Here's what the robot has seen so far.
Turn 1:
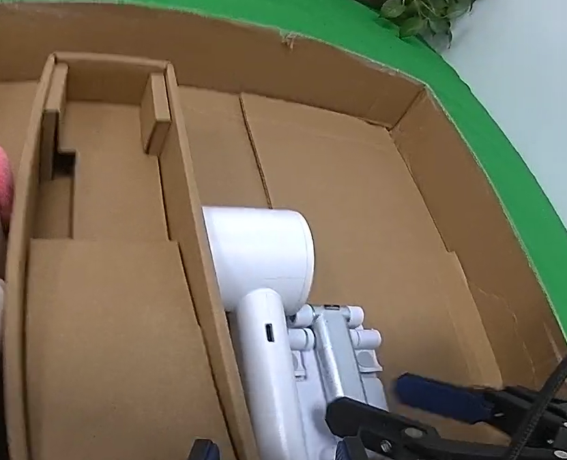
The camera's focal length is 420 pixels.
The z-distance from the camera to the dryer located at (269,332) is 18 cm.
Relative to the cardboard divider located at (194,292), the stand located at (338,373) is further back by 3 cm.
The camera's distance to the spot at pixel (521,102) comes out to 71 cm.
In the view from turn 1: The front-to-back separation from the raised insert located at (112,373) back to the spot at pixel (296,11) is 51 cm.
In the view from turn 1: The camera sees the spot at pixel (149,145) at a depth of 23 cm.
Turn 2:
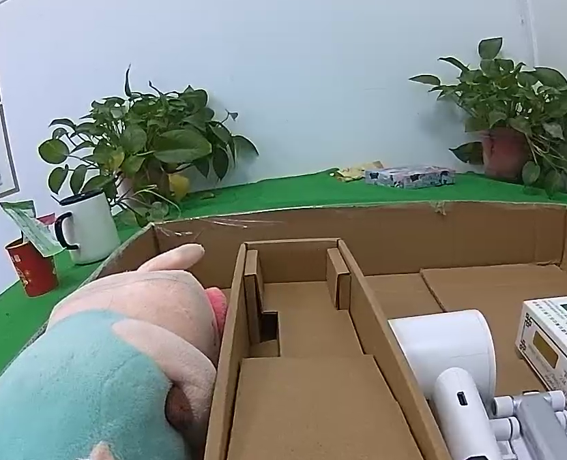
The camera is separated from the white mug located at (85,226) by 58 cm.
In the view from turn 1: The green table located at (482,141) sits 62 cm from the camera.
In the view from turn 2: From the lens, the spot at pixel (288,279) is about 27 cm away.
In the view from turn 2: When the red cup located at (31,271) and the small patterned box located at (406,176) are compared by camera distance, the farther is the small patterned box.
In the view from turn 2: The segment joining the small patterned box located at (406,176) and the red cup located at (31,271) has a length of 69 cm.
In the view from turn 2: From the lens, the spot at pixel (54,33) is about 103 cm away.
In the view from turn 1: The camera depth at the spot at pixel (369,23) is 78 cm.
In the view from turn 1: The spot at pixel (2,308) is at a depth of 12 cm.
